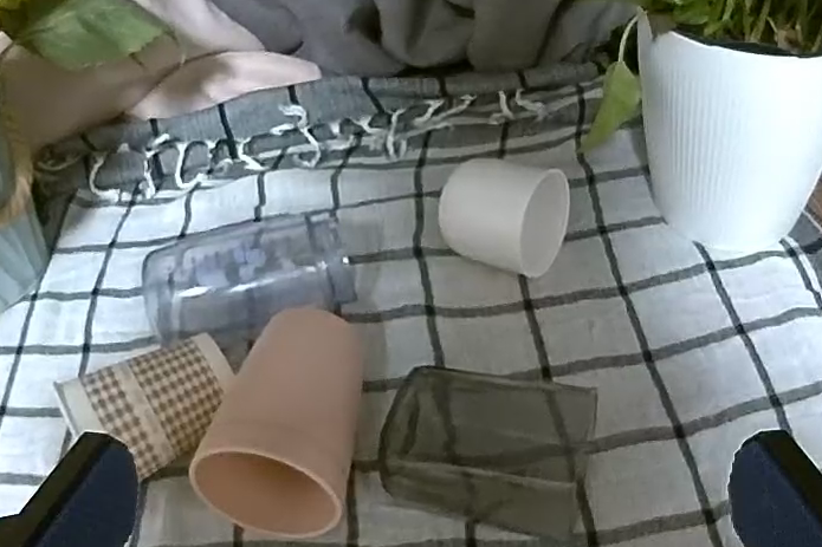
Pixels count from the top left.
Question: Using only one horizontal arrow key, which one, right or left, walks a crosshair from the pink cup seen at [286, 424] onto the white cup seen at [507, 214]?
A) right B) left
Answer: A

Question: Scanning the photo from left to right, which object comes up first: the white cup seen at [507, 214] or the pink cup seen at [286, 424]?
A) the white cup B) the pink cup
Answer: B

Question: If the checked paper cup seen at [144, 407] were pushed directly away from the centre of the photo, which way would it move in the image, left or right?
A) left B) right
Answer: A

